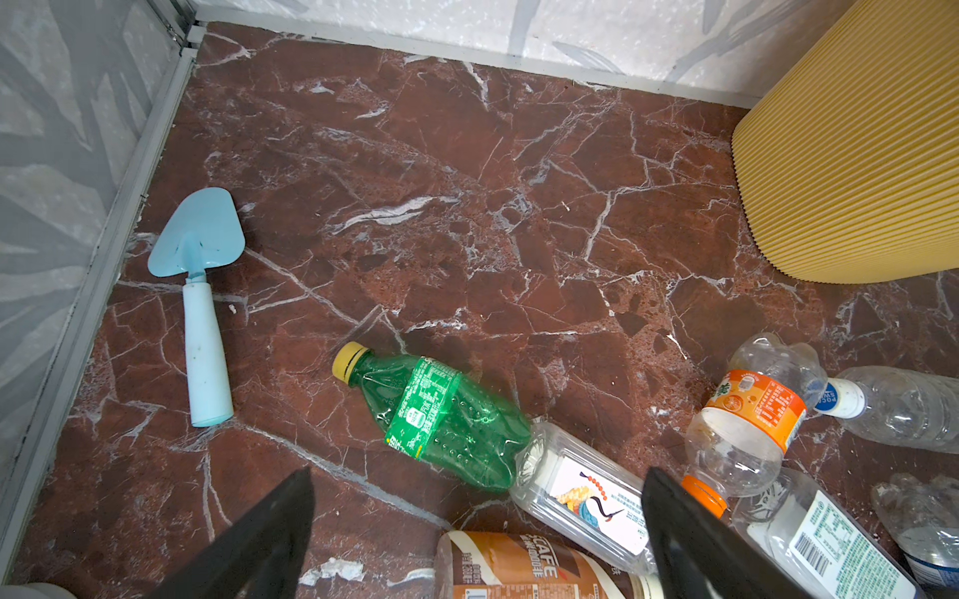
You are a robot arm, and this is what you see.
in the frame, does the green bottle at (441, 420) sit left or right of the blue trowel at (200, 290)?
right
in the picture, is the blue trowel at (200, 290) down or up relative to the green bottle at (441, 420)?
up
